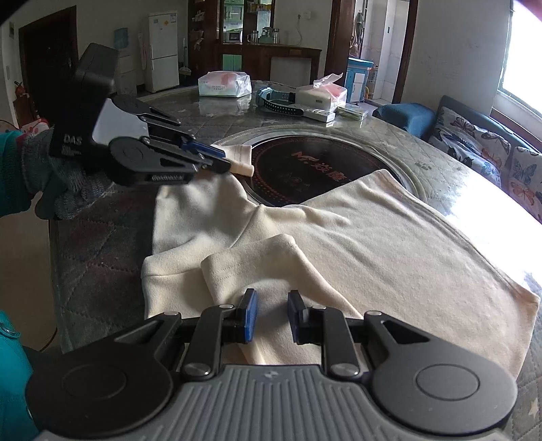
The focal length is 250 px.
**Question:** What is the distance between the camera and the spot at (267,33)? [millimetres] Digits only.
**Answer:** 2083

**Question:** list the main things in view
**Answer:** table, cloth, round black disc, tissue packs, sofa, cushions, fridge

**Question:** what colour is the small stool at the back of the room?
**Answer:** The stool is blue.

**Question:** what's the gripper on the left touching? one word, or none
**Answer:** cloth

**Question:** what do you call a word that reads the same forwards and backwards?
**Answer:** a palindrome

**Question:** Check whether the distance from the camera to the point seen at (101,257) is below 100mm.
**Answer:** No

